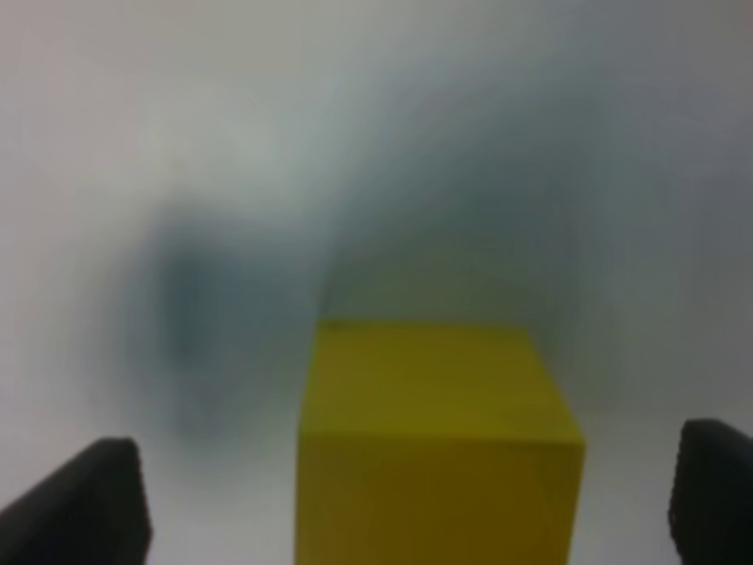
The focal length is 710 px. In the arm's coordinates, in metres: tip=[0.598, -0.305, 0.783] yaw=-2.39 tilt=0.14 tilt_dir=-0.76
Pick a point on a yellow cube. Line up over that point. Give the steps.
Yellow cube: at (437, 447)
Going straight down, the gripper lands at: (393, 461)
Offset right in the image ≈ 0.005 m
Offset up in the image ≈ 0.012 m
Image right, in the arm's axes = (cos(yaw), sin(yaw)) = (cos(-2.39), sin(-2.39)) = (-0.731, -0.683)
Image up, in the arm's axes = (-sin(yaw), cos(yaw)) = (0.683, -0.731)
Move = offset right * image right + offset up * image up = 0.005 * (-0.731, -0.683) + 0.012 * (0.683, -0.731) = (0.005, -0.012) m
New position = tip + move = (0.598, -0.305) + (0.005, -0.012) = (0.603, -0.317) m
Distance to move = sqrt(0.005^2 + (-0.012)^2) = 0.013 m
Lined up before moving (within 0.02 m)? 0.013 < 0.02, so yes
